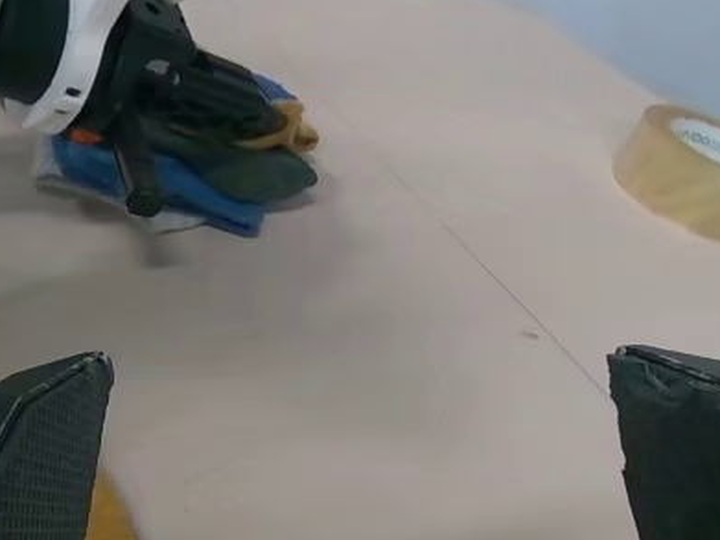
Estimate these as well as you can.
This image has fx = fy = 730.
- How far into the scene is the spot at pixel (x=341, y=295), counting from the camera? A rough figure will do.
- 319 mm
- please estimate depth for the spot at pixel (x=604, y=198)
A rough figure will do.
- 488 mm
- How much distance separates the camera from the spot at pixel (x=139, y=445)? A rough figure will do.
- 222 mm
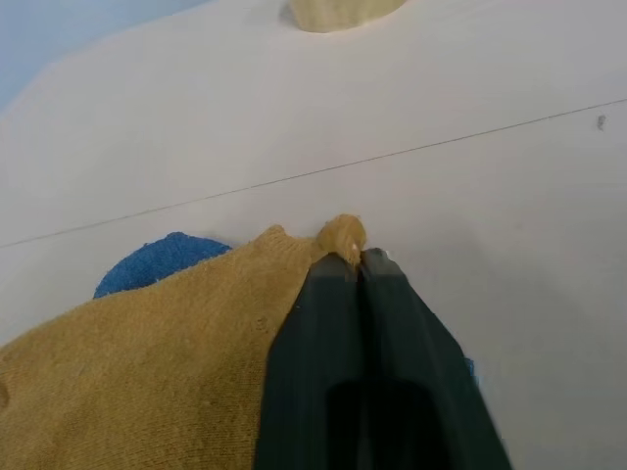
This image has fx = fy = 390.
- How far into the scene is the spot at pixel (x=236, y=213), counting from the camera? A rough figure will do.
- 203 mm
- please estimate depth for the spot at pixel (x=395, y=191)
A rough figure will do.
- 181 mm
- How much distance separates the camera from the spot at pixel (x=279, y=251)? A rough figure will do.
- 115 mm
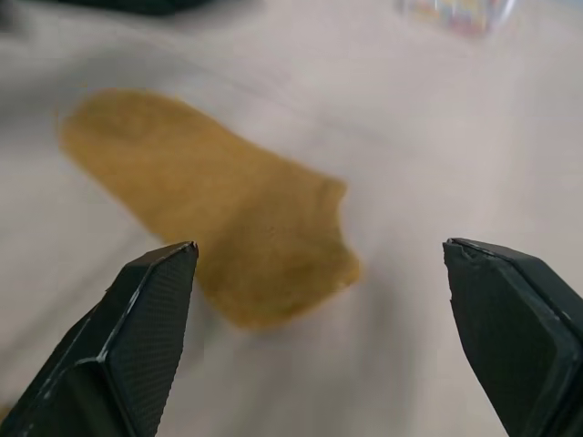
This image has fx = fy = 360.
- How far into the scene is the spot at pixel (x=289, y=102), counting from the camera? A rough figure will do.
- 235 mm
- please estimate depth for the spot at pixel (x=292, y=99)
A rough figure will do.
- 237 mm
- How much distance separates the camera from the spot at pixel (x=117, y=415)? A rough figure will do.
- 60 mm
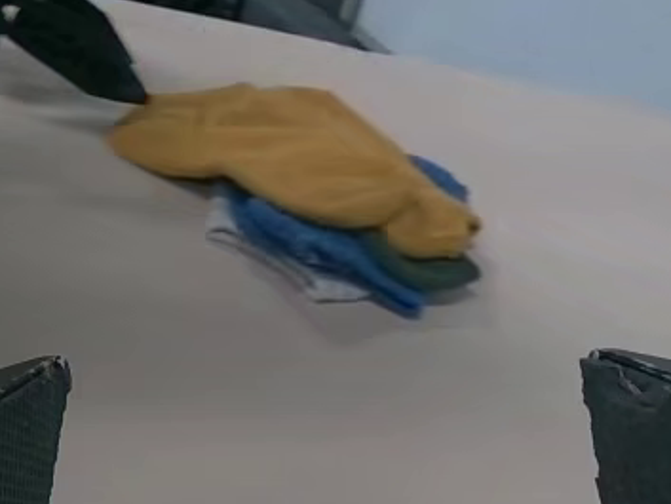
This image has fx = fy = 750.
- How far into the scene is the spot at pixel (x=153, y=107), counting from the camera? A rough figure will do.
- 408 mm
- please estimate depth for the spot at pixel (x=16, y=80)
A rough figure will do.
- 412 mm
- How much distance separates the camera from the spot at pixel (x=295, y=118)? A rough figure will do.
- 424 mm
